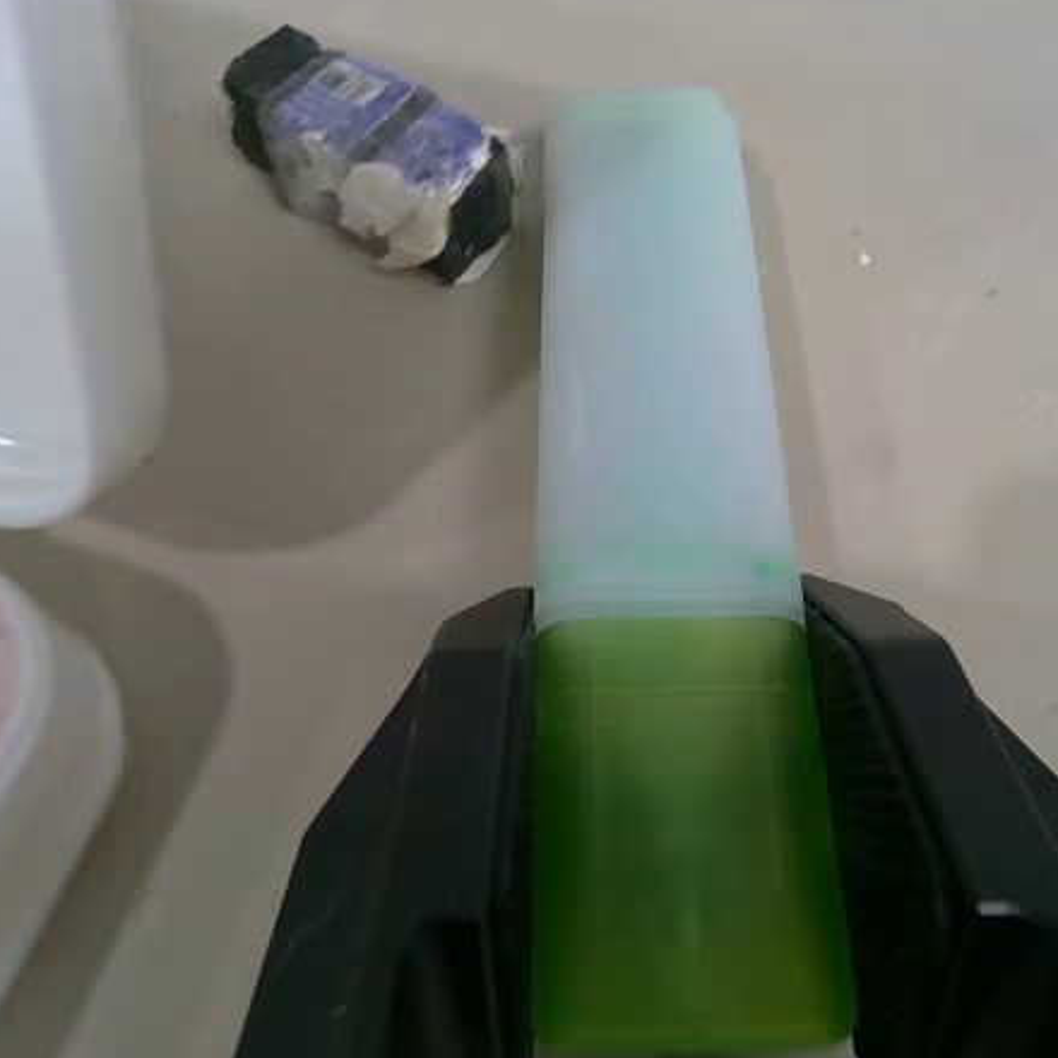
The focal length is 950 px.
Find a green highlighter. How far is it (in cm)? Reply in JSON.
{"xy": [688, 934], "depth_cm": 7.5}
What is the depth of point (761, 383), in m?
0.103
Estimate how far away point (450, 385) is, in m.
0.126
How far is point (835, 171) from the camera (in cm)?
14.4
